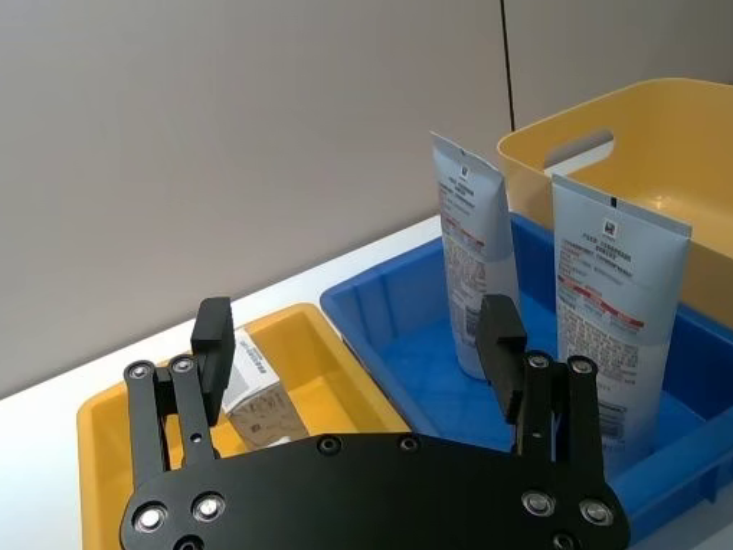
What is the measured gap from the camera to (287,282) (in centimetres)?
57.2

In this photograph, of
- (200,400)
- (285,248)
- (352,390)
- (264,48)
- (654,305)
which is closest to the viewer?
(200,400)

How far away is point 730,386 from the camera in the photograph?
0.332 metres

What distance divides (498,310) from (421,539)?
3.38 inches

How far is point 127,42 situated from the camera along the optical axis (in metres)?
0.389

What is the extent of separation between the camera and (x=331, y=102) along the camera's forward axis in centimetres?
48.9

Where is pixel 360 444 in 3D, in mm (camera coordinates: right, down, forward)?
(-1, 36, 123)

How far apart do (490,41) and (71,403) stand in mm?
504

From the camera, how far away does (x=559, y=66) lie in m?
0.593

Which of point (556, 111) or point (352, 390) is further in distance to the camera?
point (556, 111)

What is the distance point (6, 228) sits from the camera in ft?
1.350

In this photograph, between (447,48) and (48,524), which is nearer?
(48,524)

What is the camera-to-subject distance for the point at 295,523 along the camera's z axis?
0.107 m

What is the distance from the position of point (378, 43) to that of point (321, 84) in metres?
0.061

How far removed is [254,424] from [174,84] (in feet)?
0.867

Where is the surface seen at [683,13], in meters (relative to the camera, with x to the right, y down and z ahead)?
(0.360, -0.298, 0.647)

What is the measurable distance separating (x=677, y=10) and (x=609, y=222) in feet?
1.723

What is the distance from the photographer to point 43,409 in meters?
0.475

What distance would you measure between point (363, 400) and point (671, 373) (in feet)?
0.646

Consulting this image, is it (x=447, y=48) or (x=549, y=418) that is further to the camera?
(x=447, y=48)

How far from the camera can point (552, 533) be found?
0.107m

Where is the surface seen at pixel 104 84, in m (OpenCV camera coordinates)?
(-0.191, -0.139, 0.396)

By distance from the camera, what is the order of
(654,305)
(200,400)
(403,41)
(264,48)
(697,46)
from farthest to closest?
(697,46) > (403,41) > (264,48) > (654,305) > (200,400)
